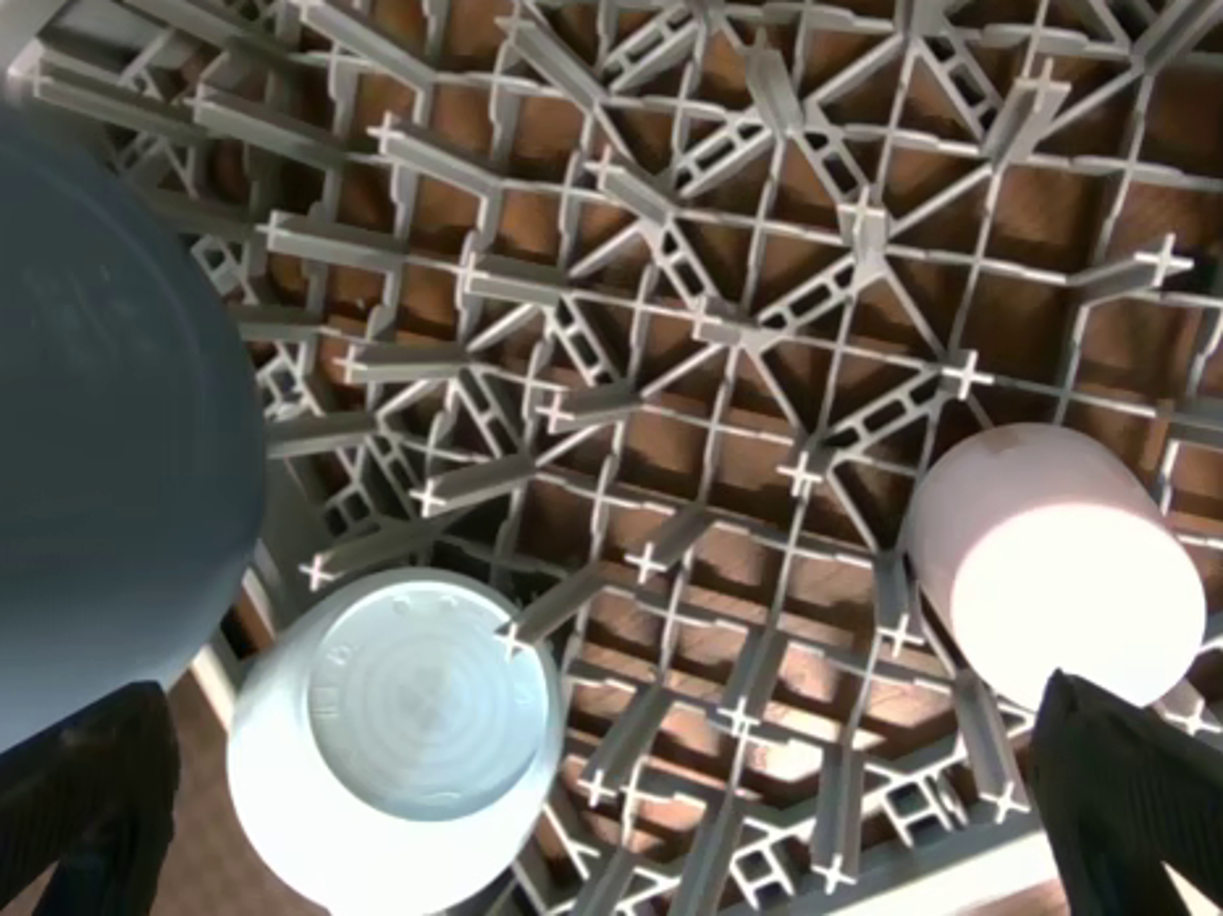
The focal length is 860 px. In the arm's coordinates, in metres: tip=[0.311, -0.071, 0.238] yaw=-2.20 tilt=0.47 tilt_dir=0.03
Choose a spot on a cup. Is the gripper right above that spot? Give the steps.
Cup: at (1058, 583)
Going straight down, the gripper lands at: (799, 495)
Gap right in the image: about 0.071 m
Gap up in the image: about -0.007 m
Image right, in the arm's axes = (cos(yaw), sin(yaw)) = (cos(-2.20), sin(-2.20)) = (-0.589, -0.808)
Image up, in the arm's axes = (-sin(yaw), cos(yaw)) = (0.808, -0.589)
Move = gap right * image right + gap up * image up = 0.071 * (-0.589, -0.808) + (-0.007) * (0.808, -0.589) = (-0.047, -0.053) m
Target = tip + move = (0.311, -0.071) + (-0.047, -0.053) = (0.264, -0.124) m
Distance to move = sqrt((-0.047)^2 + (-0.053)^2) = 0.071 m
Lined up (within 0.02 m)? 0.071 >= 0.02, so no
